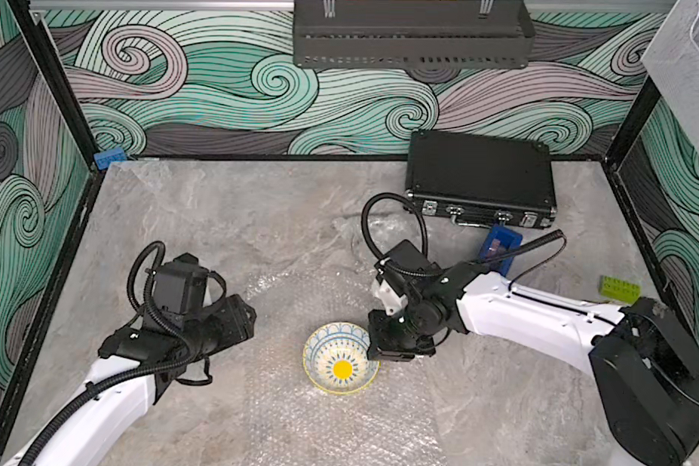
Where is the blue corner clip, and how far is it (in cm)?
(103, 160), 124.4 cm
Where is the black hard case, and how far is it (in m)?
(474, 175), 1.158 m
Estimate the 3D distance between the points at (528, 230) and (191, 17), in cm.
77.7
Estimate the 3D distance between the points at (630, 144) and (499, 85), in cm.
34.0
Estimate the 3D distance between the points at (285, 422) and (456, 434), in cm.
26.7
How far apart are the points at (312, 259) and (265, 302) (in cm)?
13.0
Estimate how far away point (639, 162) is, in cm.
118.5
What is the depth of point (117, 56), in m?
1.09
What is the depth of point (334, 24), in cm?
95.7
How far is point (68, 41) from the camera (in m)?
1.06
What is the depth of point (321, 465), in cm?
81.5
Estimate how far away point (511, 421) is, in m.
0.86
